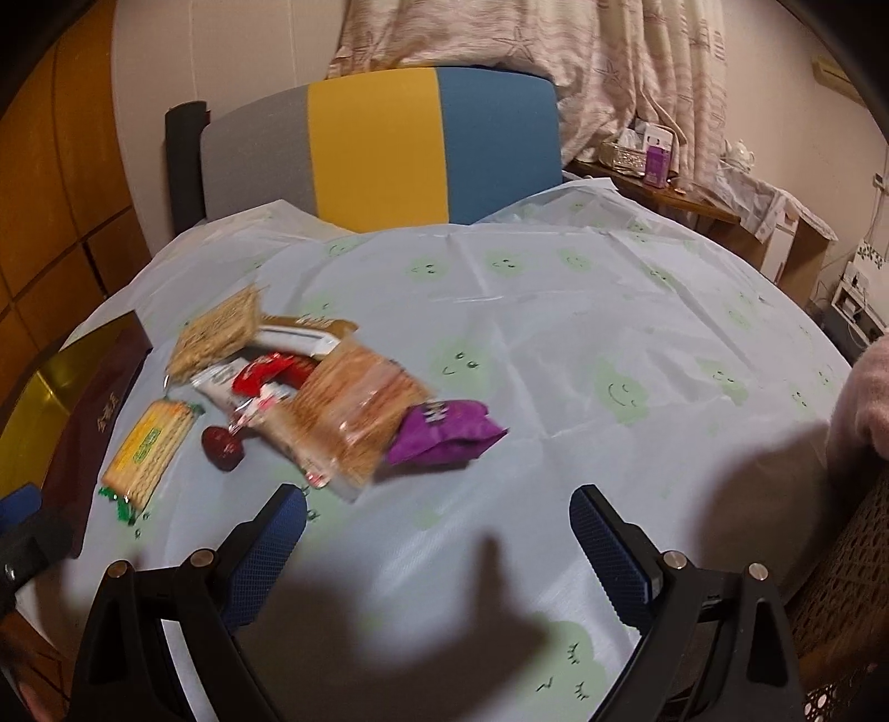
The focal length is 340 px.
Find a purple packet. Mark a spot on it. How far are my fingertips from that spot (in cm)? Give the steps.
Where the fingertips would meet: at (439, 481), depth ≈ 12.9 cm
Purple packet: at (444, 434), depth ≈ 15.8 cm
Ahead = object depth - fingertip depth = 15.8 - 12.9 = 2.9 cm
Right of the fingertips ≈ 0.3 cm
Down from the fingertips ≈ -1.5 cm
Distance = √(ahead² + right² + down²) = √(2.9² + 0.3² + (-1.5)²) = 3.3 cm
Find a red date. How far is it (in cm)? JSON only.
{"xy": [221, 444], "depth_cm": 18.4}
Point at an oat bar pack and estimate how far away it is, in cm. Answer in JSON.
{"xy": [220, 330], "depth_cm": 24.0}
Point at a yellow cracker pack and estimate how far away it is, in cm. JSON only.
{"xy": [149, 444], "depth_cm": 17.6}
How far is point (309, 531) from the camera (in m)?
0.157
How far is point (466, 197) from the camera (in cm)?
88.1
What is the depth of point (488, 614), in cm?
12.8
